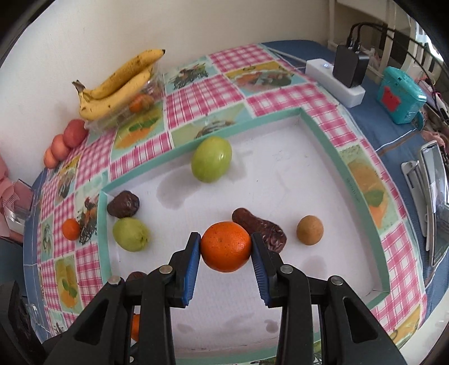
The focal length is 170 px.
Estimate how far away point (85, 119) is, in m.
0.24
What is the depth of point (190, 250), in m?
0.09
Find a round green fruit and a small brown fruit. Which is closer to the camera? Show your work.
Round green fruit: pixel (211, 160), depth ≈ 16.8 cm
Small brown fruit: pixel (309, 230), depth ≈ 13.4 cm
Compare the depths: 13.4 < 16.8
Answer: small brown fruit
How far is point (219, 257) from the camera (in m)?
0.10
